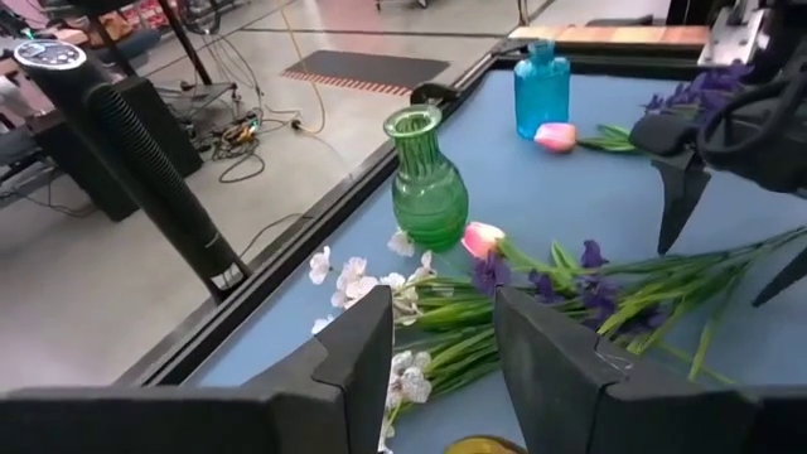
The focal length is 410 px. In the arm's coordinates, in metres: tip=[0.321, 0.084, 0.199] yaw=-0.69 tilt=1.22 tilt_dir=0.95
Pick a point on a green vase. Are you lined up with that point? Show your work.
Green vase: pixel (430, 193)
Going straight down, the gripper lands: below the picture
Error right in the picture ≈ -0.014 m
Error up in the picture ≈ 0.227 m
Picture right, in the arm's axes = (cos(yaw), sin(yaw)) = (cos(-0.69), sin(-0.69)) = (0.771, -0.637)
Picture up, in the arm's axes = (-sin(yaw), cos(yaw)) = (0.637, 0.771)
Move = error right · picture right + error up · picture up = -0.014 · (0.771, -0.637) + 0.227 · (0.637, 0.771) = (0.134, 0.184) m
New position = tip + move = (0.321, 0.084) + (0.134, 0.184) = (0.455, 0.268) m
Distance to move = √(0.134² + 0.184²) = 0.228 m
Lined up (within 0.02 m)? 0.228 ≥ 0.02, so no
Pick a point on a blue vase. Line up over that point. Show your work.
Blue vase: pixel (542, 71)
Going straight down, the gripper lands: below the picture
Error right in the picture ≈ 0.126 m
Error up in the picture ≈ 0.398 m
Picture right, in the arm's axes = (cos(yaw), sin(yaw)) = (cos(-0.69), sin(-0.69)) = (0.771, -0.637)
Picture up, in the arm's axes = (-sin(yaw), cos(yaw)) = (0.637, 0.771)
Move = error right · picture right + error up · picture up = 0.126 · (0.771, -0.637) + 0.398 · (0.637, 0.771) = (0.351, 0.227) m
New position = tip + move = (0.321, 0.084) + (0.351, 0.227) = (0.672, 0.311) m
Distance to move = √(0.351² + 0.227²) = 0.418 m
Lined up before the move (within 0.02 m)? 0.418 ≥ 0.02, so no
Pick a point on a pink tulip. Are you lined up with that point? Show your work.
Pink tulip: pixel (483, 235)
Going straight down, the gripper lands: below the picture
Error right in the picture ≈ 0.028 m
Error up in the picture ≈ 0.207 m
Picture right, in the arm's axes = (cos(yaw), sin(yaw)) = (cos(-0.69), sin(-0.69)) = (0.771, -0.637)
Picture up, in the arm's axes = (-sin(yaw), cos(yaw)) = (0.637, 0.771)
Move = error right · picture right + error up · picture up = 0.028 · (0.771, -0.637) + 0.207 · (0.637, 0.771) = (0.153, 0.142) m
New position = tip + move = (0.321, 0.084) + (0.153, 0.142) = (0.474, 0.226) m
Distance to move = √(0.153² + 0.142²) = 0.209 m
Lined up (within 0.02 m)? 0.209 ≥ 0.02, so no
